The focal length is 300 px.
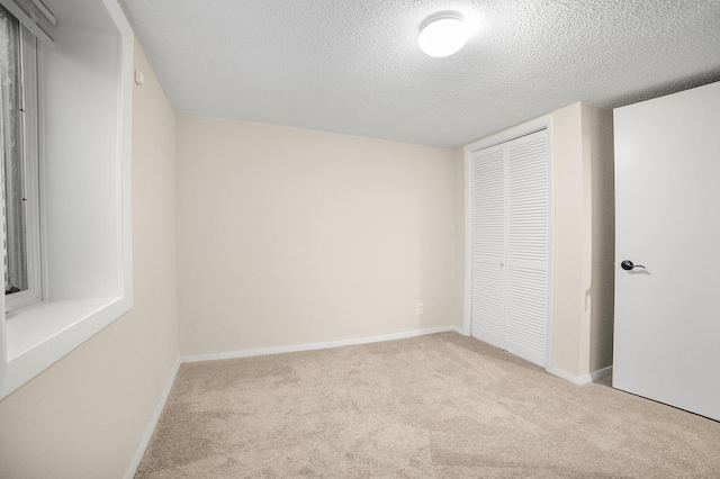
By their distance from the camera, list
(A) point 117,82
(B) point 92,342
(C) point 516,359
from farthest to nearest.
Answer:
1. (C) point 516,359
2. (A) point 117,82
3. (B) point 92,342

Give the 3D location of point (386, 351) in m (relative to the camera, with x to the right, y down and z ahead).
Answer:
(0.27, 1.16, 3.08)

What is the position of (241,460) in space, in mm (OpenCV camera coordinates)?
(-625, 1164, 1562)

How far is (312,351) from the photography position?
3.06 metres

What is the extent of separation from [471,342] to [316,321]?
176cm

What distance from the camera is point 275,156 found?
296 centimetres

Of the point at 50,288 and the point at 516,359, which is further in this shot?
the point at 516,359

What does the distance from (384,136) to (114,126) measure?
248 cm

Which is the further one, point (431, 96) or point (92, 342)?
point (431, 96)

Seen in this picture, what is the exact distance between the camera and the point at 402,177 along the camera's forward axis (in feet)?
11.5

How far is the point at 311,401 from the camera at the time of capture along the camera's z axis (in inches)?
83.6

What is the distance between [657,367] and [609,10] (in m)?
2.33

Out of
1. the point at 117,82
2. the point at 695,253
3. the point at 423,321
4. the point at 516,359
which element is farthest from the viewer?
the point at 423,321

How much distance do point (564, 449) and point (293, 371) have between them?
6.43 feet

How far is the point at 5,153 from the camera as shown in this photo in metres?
1.07

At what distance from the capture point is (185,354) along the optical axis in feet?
9.04

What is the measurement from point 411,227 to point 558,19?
2.31 m

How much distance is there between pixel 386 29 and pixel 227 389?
2629mm

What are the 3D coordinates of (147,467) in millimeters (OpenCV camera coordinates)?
(-1078, 1158, 1508)

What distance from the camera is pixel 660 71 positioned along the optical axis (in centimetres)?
194

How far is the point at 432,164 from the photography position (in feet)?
12.0

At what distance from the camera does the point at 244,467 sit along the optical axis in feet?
4.98

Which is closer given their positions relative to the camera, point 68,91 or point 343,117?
point 68,91
